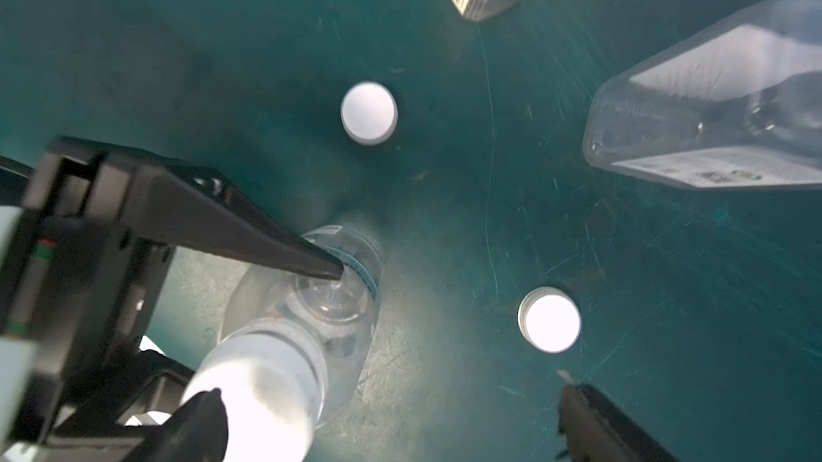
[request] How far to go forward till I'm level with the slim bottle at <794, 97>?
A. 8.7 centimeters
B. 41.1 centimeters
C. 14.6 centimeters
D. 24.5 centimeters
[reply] A
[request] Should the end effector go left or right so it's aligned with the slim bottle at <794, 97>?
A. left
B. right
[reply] B
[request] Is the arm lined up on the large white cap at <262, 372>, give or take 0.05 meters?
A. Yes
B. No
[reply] A
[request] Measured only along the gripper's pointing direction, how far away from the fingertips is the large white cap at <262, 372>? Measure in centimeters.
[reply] 1.0 centimeters
